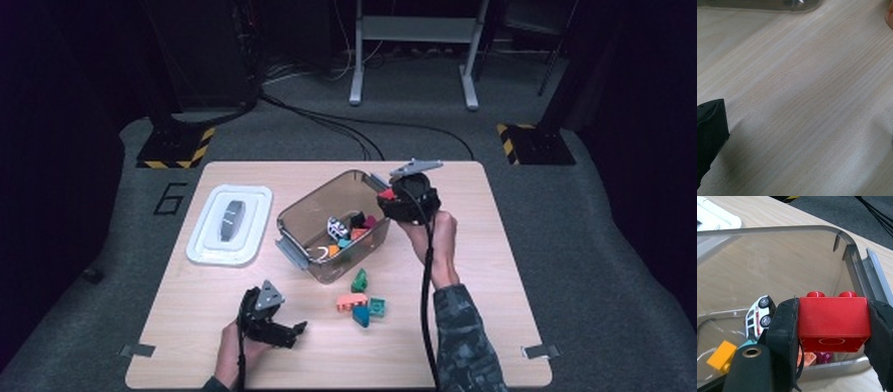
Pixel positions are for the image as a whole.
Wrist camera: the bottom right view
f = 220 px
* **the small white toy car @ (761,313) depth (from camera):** 27.7cm.
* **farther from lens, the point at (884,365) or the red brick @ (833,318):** The red brick @ (833,318).
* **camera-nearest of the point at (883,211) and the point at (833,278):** The point at (833,278).
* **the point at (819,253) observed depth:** 26.0cm.
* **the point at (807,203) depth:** 162.4cm.
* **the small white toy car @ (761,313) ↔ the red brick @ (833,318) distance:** 18.9cm.
